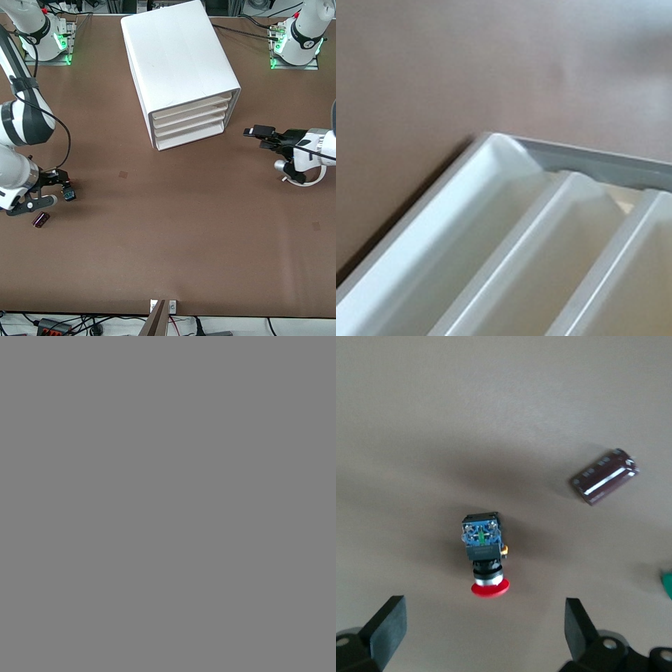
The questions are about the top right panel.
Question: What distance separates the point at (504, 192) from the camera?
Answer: About 48 centimetres.

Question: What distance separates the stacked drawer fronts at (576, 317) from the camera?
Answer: About 35 centimetres.

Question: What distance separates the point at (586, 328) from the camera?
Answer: About 36 centimetres.

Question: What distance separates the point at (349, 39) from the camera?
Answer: About 37 centimetres.

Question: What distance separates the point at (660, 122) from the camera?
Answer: About 76 centimetres.

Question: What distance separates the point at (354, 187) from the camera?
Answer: About 39 centimetres.

